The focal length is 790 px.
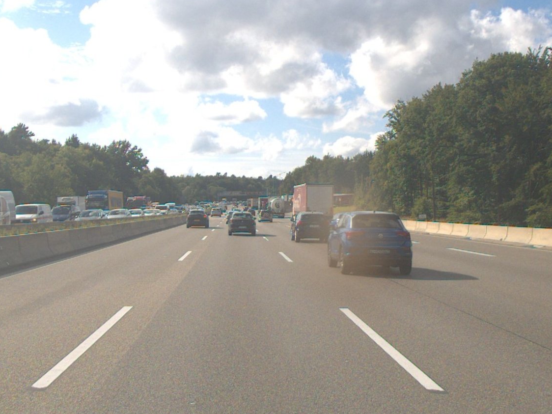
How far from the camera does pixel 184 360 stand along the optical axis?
822 centimetres

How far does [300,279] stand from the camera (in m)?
18.3

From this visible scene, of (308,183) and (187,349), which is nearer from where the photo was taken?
(187,349)

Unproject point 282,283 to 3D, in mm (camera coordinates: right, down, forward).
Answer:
(127, 1577, 17111)

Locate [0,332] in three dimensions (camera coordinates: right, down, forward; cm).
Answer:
(-351, 152, 1000)

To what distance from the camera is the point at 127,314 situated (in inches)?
468

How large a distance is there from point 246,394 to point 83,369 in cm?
183

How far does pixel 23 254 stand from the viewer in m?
22.6

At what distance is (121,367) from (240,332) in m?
2.62

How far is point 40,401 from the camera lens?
20.9ft

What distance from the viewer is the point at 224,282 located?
57.1 feet

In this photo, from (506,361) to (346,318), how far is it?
359 cm

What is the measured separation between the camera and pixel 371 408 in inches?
251

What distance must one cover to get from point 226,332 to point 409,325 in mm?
2596

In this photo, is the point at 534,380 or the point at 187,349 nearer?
the point at 534,380

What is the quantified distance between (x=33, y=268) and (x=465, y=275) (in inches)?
442

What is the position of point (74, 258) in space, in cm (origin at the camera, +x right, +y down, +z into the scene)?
(-650, 159, 2548)

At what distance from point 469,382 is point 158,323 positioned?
5.03m

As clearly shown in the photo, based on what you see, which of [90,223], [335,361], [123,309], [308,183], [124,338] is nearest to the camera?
[335,361]

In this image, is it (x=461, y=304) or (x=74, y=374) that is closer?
(x=74, y=374)

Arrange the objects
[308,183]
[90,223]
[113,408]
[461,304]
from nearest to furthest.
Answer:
[113,408]
[461,304]
[90,223]
[308,183]

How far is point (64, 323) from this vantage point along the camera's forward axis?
10.9 metres

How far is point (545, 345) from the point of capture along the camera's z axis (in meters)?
9.41
